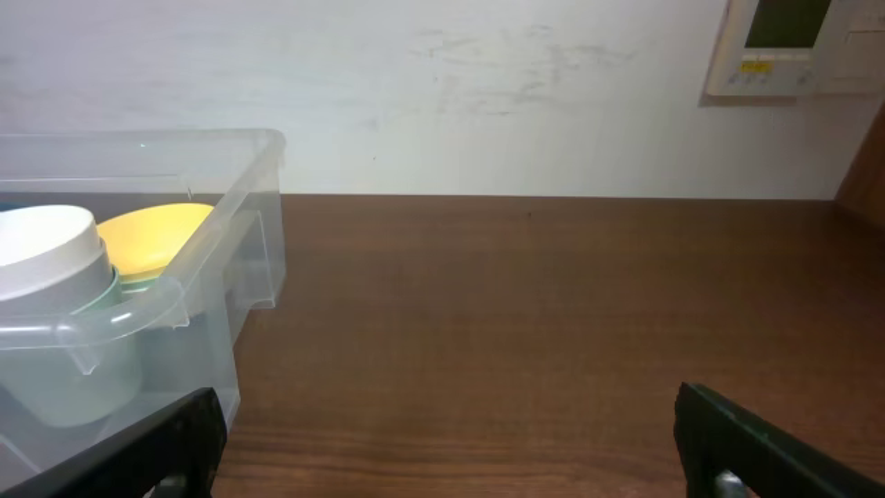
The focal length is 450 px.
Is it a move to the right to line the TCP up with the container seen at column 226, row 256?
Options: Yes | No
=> No
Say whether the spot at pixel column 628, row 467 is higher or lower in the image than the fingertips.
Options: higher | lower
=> lower
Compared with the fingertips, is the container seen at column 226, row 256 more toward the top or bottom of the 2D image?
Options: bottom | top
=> top
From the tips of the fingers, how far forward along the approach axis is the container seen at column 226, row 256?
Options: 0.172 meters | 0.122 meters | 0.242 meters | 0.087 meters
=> 0.172 meters
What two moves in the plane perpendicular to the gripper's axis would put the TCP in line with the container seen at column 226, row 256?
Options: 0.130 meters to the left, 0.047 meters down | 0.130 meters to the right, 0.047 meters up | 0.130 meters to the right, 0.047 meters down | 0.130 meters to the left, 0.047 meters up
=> 0.130 meters to the left, 0.047 meters down
